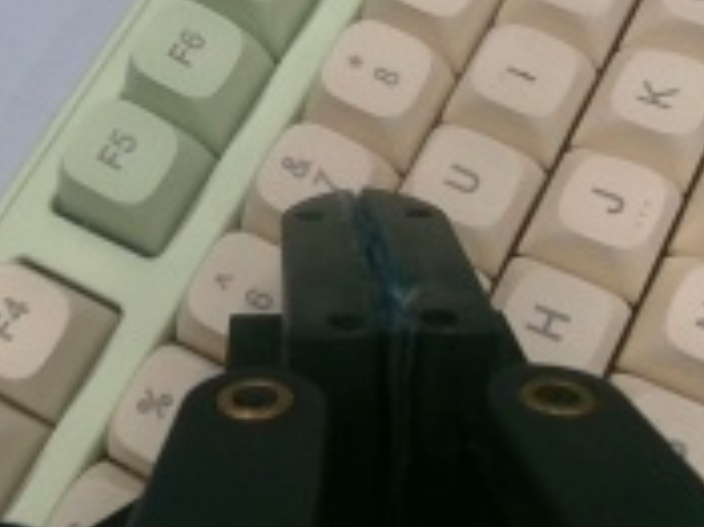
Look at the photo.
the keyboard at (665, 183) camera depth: 4.8 in
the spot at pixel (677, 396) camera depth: 4.3 in
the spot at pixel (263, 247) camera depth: 4.7 in
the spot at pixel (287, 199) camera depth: 4.8 in
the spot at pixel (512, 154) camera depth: 4.9 in
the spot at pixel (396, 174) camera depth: 5.0 in
